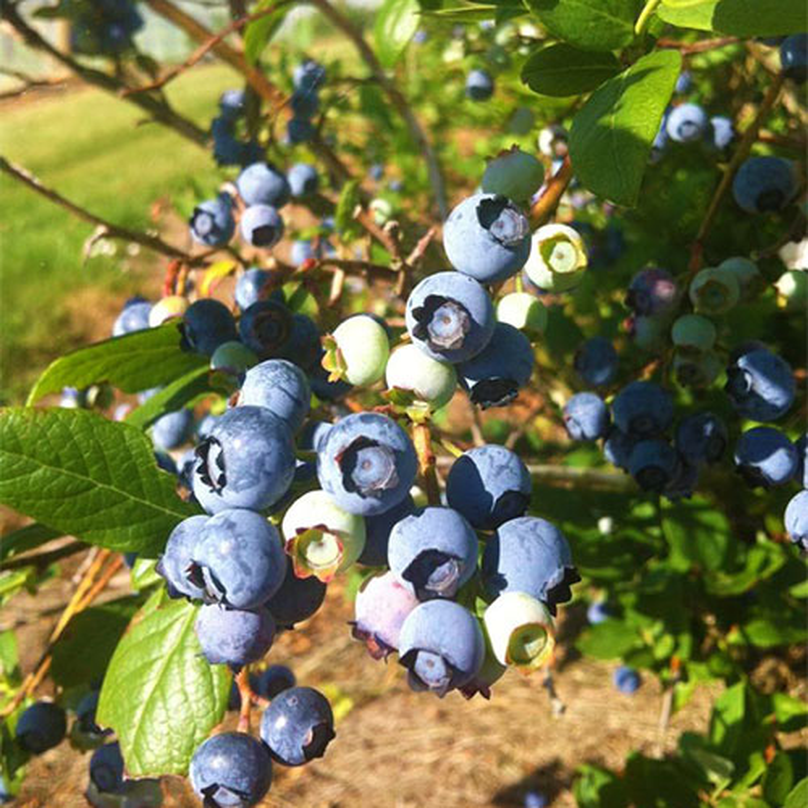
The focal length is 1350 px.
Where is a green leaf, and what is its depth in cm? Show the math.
Pixel: (122, 362)
Opposite edges: (34, 385), (206, 357)
Apparent size = sqrt((206 - 34)**2 + (385 - 357)**2) = 174 px
Actual size ~ 3.2 cm
Depth = focal length * actual size / apparent size = 1350 * 3.2 / 174 = 24.8 cm
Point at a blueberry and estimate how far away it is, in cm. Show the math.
Pixel: (244, 461)
Opposite edges: (206, 509), (278, 419)
Apparent size = sqrt((278 - 206)**2 + (509 - 419)**2) = 115 px
Actual size ~ 1.6 cm
Depth = focal length * actual size / apparent size = 1350 * 1.6 / 115 = 18.8 cm
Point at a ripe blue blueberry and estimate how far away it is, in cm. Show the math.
Pixel: (367, 462)
Opposite edges: (362, 412), (372, 514)
Apparent size = sqrt((372 - 362)**2 + (514 - 412)**2) = 102 px
Actual size ~ 1.4 cm
Depth = focal length * actual size / apparent size = 1350 * 1.4 / 102 = 18.5 cm
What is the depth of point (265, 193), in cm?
30.7
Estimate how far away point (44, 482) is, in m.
0.208
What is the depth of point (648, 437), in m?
0.255
